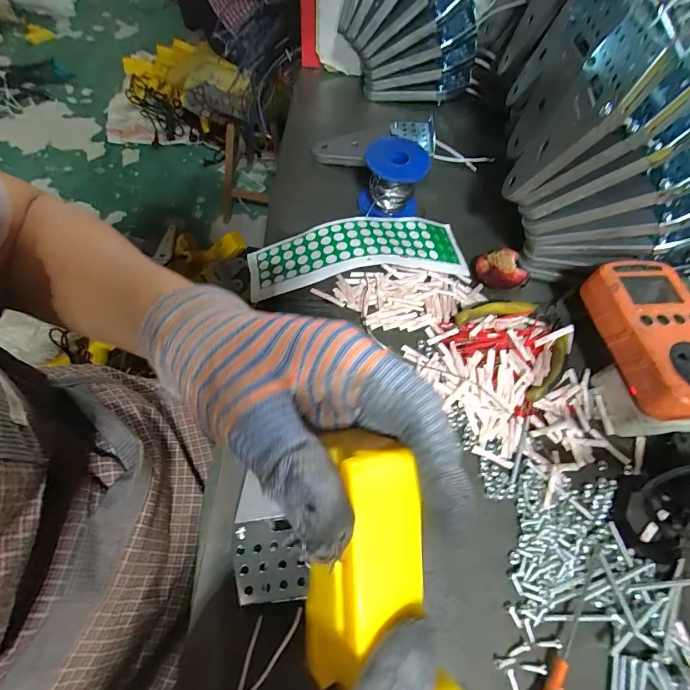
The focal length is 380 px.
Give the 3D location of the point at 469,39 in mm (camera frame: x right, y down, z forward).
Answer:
(154, -380, 473)

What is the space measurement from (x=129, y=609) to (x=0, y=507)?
16.3 centimetres

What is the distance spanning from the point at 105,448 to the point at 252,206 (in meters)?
1.276

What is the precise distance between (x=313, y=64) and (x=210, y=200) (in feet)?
3.309

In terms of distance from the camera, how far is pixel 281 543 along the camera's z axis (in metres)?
0.233

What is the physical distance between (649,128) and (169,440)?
1.527ft

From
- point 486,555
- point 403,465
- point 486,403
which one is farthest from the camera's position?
point 486,403

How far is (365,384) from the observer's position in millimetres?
132

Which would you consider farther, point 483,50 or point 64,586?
point 483,50

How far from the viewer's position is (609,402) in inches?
12.31

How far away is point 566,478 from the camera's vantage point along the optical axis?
0.287 m

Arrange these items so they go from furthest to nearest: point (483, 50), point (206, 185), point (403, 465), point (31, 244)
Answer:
point (206, 185) → point (483, 50) → point (31, 244) → point (403, 465)

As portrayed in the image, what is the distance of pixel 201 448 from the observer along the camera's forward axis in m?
0.410

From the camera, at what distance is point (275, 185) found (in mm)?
430

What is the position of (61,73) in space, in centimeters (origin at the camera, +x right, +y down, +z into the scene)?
(-122.4, -117.1, 164.1)

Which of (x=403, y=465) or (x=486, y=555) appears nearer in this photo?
(x=403, y=465)

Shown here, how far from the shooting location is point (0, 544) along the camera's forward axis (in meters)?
0.193

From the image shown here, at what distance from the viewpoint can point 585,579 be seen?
25.7 cm

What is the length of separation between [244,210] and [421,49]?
1.090 m

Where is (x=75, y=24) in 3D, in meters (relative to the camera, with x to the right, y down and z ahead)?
(-1.291, -1.536, 1.821)

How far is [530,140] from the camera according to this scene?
0.340 metres

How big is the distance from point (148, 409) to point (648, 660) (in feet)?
1.407

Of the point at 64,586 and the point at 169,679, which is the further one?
the point at 169,679
